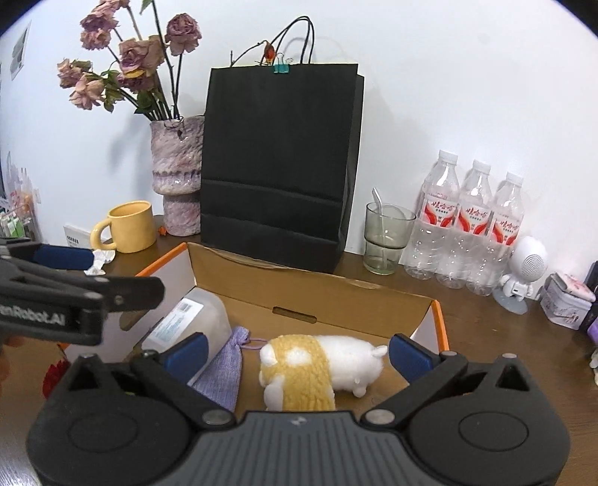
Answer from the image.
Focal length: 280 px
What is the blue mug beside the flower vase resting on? The mug beside the vase is yellow, not blue, and it is resting on the wooden table.
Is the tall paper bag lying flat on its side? No, the paper bag is standing upright.
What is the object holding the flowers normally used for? It is a vase, which is normally used for holding and displaying flowers.
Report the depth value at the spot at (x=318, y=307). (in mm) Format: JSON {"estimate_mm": 340}
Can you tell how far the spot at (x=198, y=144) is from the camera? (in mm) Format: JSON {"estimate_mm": 453}
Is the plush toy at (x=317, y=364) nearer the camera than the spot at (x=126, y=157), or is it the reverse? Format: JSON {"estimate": "plush toy at (x=317, y=364)"}
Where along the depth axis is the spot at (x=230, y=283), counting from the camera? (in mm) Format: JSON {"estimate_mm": 369}
